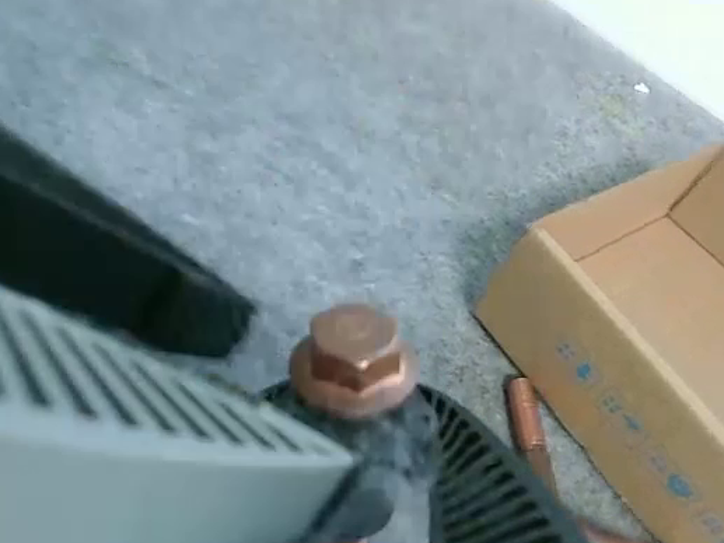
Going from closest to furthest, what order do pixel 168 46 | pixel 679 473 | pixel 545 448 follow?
pixel 679 473
pixel 545 448
pixel 168 46

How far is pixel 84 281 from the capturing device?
0.090 m

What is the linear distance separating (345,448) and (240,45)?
290 millimetres

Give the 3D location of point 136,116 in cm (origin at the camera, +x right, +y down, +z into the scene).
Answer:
(-9.8, -6.7, 28.1)

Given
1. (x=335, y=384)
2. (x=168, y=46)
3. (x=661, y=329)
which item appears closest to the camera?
(x=335, y=384)

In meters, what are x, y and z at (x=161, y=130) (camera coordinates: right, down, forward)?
(-0.087, -0.061, 0.279)

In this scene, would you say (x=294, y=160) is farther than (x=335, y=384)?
Yes

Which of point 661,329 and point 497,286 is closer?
point 497,286

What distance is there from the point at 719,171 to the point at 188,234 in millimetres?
245

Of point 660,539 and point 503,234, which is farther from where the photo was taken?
point 503,234

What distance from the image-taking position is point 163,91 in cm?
29.6

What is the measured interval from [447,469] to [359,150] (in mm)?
225

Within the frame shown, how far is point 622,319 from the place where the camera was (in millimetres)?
197

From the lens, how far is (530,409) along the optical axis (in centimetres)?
22.2

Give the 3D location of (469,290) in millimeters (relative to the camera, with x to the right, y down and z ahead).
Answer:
(45, 8, 263)

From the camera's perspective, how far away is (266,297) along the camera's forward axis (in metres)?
0.235

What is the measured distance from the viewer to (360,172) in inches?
11.59

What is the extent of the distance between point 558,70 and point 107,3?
272 mm

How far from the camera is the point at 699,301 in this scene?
0.291 m

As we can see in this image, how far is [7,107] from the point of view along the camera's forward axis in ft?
0.872

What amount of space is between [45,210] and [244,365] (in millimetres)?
137

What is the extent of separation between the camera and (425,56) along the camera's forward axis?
380 millimetres

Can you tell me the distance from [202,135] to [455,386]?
0.512 feet
